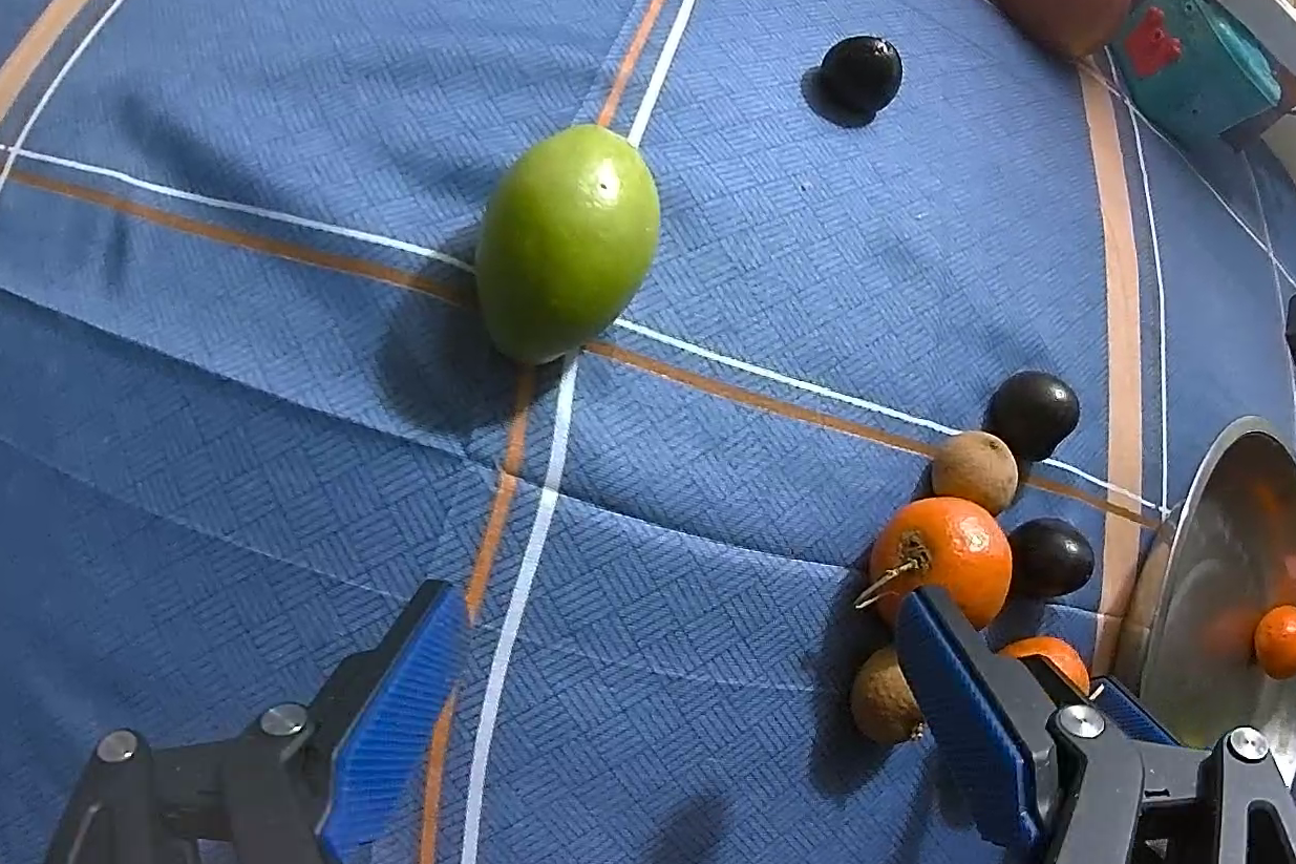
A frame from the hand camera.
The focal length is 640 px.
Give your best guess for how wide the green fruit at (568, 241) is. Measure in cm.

3.7 cm.

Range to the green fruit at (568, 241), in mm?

120 mm.

